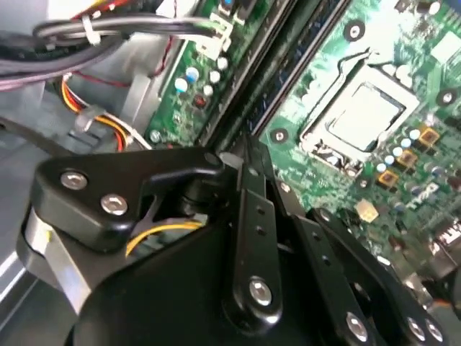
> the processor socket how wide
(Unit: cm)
around 5.6 centimeters
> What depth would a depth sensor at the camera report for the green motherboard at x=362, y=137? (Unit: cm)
around 18.7 centimeters
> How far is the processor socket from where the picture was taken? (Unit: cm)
around 17.7 centimeters
